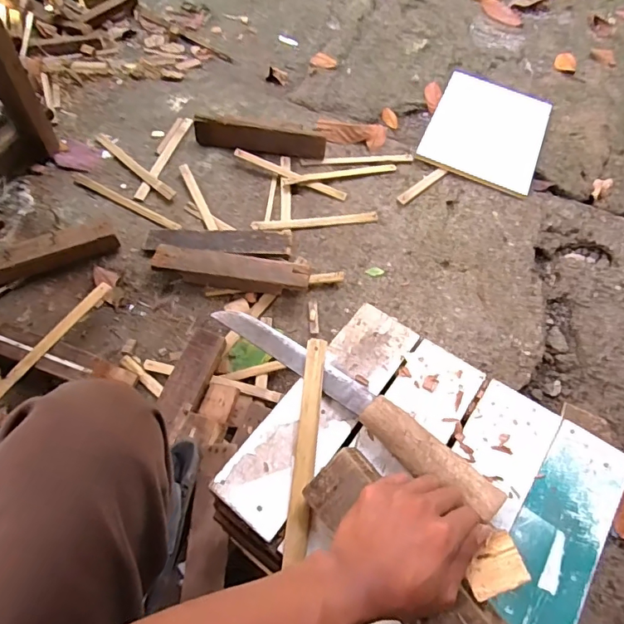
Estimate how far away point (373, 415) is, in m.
0.519
